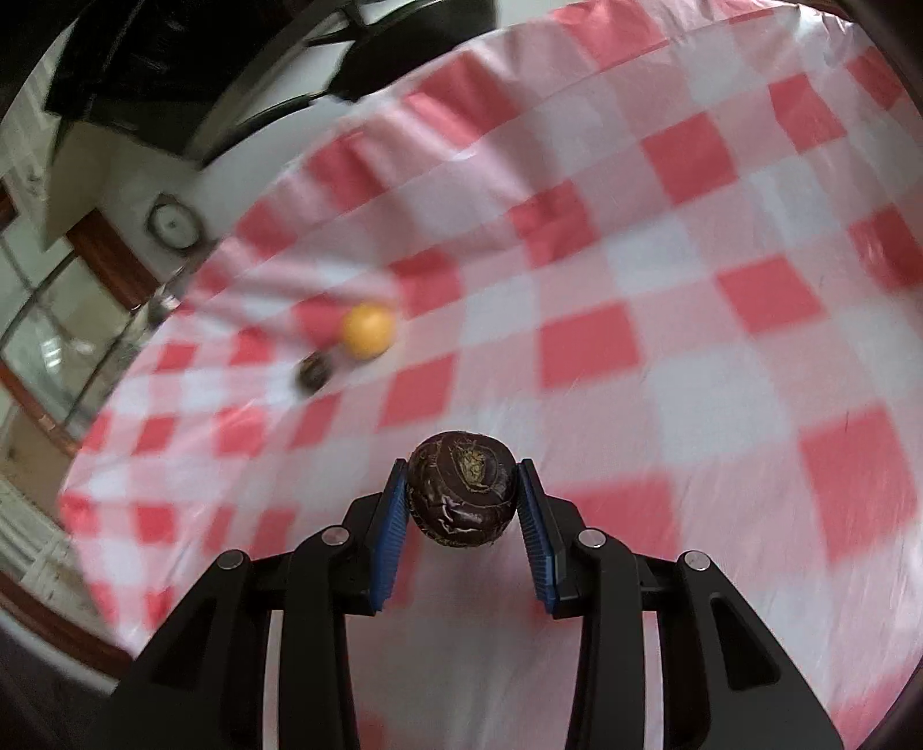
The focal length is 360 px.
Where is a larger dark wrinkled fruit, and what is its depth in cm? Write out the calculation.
Pixel: (460, 475)
Edge pixels: (406, 485), (514, 492)
Span in pixels = √((514 − 406)² + (492 − 485)²) = 108 px
Physical span ≈ 3.3 cm
Distance = focal length × physical span ÷ span in pixels = 360 × 3.3 ÷ 108 = 11.0 cm
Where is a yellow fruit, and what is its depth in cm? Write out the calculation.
Pixel: (367, 334)
Edge pixels: (368, 303), (368, 359)
Span in pixels = 359 − 303 = 56 px
Physical span ≈ 4.6 cm
Distance = focal length × physical span ÷ span in pixels = 360 × 4.6 ÷ 56 = 29.6 cm
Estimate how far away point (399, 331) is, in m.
0.297
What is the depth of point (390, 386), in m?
0.255
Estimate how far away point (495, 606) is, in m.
0.118
